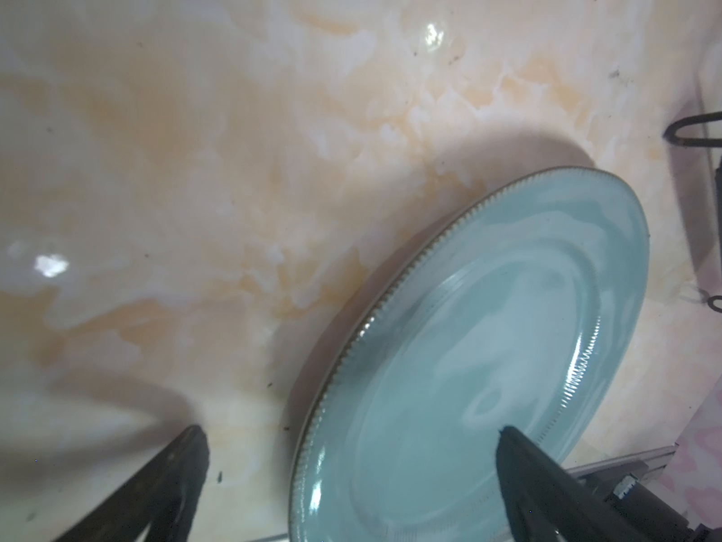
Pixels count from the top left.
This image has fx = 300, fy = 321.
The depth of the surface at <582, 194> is 13cm.
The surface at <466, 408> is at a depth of 16cm.
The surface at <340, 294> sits 11cm from the camera.
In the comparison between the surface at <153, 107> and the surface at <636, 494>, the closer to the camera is the surface at <153, 107>.
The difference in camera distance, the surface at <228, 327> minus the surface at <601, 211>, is -5cm.
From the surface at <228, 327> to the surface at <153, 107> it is 6cm.
